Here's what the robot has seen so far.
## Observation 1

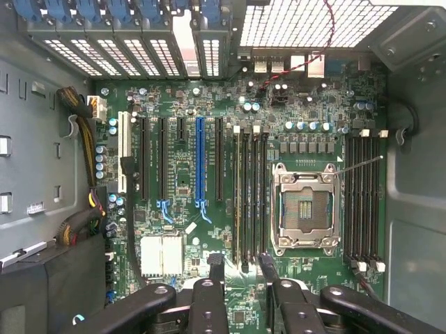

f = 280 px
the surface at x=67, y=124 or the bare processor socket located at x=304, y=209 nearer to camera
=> the surface at x=67, y=124
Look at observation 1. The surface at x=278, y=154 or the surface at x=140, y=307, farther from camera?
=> the surface at x=278, y=154
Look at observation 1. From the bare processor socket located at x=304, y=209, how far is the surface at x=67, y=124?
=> 25.9 centimetres
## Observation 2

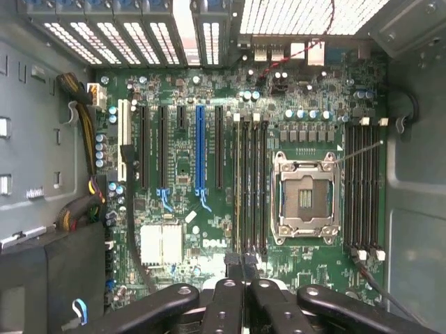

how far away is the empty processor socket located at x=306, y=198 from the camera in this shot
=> 30.5 centimetres
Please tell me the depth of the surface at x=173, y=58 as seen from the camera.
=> 27.7 centimetres
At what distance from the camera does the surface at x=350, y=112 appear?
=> 30.7 centimetres
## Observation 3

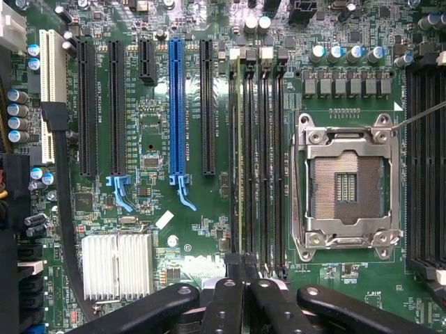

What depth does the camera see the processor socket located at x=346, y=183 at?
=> 19.1 centimetres
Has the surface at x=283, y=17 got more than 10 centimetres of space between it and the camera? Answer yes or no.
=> yes
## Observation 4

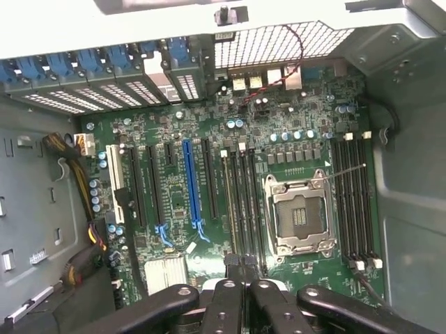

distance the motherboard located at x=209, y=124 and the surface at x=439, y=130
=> 21.3 centimetres
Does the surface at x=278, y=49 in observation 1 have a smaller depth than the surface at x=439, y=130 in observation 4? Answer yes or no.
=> no
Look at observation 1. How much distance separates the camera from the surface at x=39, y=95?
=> 21.9 centimetres
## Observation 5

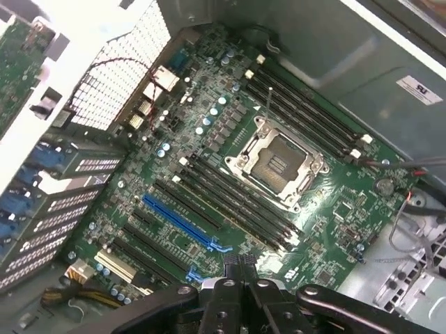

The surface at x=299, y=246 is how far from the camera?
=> 31.6 centimetres
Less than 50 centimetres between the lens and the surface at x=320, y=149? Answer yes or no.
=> yes
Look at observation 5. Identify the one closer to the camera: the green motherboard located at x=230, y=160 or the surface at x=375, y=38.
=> the surface at x=375, y=38
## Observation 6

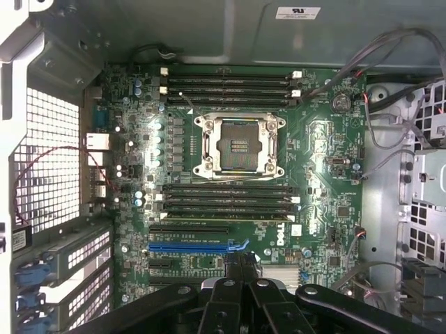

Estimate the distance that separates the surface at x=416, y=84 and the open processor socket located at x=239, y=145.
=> 23.0 centimetres
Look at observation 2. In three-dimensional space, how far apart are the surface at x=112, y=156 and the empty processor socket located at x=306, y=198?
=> 22.2 centimetres
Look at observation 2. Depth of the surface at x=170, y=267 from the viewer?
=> 30.5 centimetres
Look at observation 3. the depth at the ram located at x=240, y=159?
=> 18.8 centimetres
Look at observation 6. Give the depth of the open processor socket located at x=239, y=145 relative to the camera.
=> 31.3 centimetres
